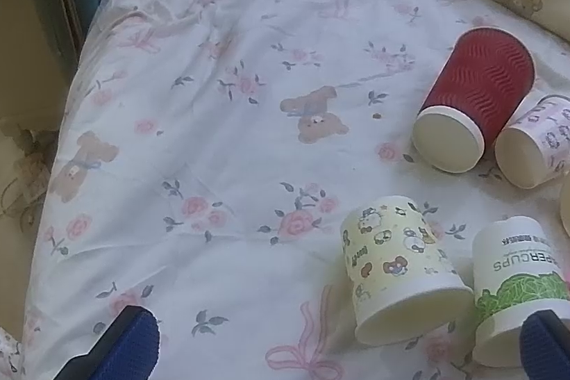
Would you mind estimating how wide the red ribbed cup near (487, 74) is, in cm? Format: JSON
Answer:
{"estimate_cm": 6.8}
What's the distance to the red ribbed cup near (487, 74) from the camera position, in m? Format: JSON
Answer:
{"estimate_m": 0.338}
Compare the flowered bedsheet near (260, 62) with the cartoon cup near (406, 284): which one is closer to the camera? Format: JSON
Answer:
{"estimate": "cartoon cup"}
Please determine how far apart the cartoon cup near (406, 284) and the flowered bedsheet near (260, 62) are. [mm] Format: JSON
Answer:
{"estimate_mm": 276}
